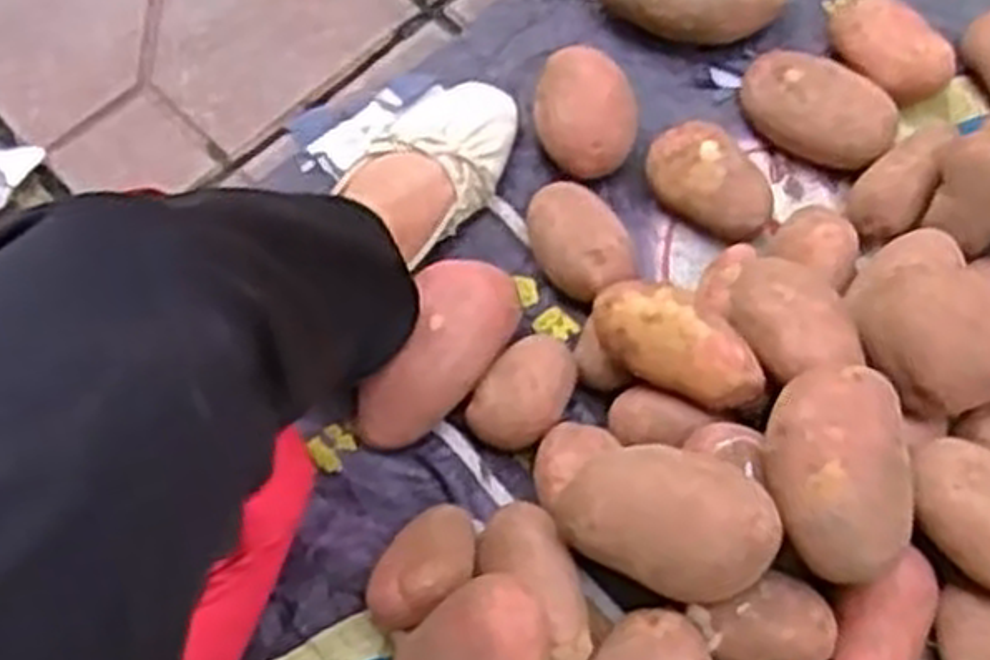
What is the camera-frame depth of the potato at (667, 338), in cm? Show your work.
Opposite edges: (594, 302), (766, 384)
Real size across the view ~ 12.0 cm
Size in the image = sqrt((766 - 594)**2 + (384 - 302)**2) = 191 px
Focal length ~ 1270 px
Depth = focal length * real size / size in the image = 1270 * 12.0 / 191 = 79.8 cm
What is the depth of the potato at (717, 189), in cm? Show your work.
Opposite edges: (660, 134), (760, 234)
Real size across the view ~ 9.9 cm
Size in the image = sqrt((760 - 660)**2 + (234 - 134)**2) = 141 px
Depth = focal length * real size / size in the image = 1270 * 9.9 / 141 = 89.2 cm
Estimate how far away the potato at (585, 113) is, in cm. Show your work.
Opposite edges: (585, 45), (585, 182)
Real size across the view ~ 9.7 cm
Size in the image = 182 - 45 = 137 px
Depth = focal length * real size / size in the image = 1270 * 9.7 / 137 = 89.9 cm
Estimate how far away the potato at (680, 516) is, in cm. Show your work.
Opposite edges: (579, 468), (769, 567)
Real size across the view ~ 12.6 cm
Size in the image = sqrt((769 - 579)**2 + (567 - 468)**2) = 214 px
Depth = focal length * real size / size in the image = 1270 * 12.6 / 214 = 74.8 cm
